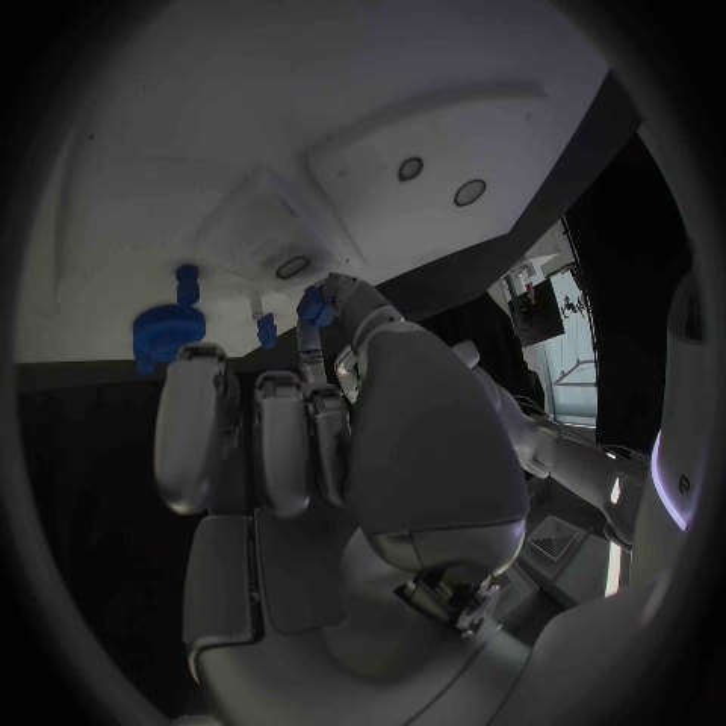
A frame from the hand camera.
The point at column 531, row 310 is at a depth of 1157 mm.
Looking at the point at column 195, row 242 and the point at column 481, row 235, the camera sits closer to the point at column 195, row 242.
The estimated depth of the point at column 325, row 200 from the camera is 87 mm.
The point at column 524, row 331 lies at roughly 1227 mm from the camera.
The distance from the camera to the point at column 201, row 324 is 134 mm.
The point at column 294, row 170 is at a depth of 66 mm.
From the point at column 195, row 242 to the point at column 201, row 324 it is 78 mm.
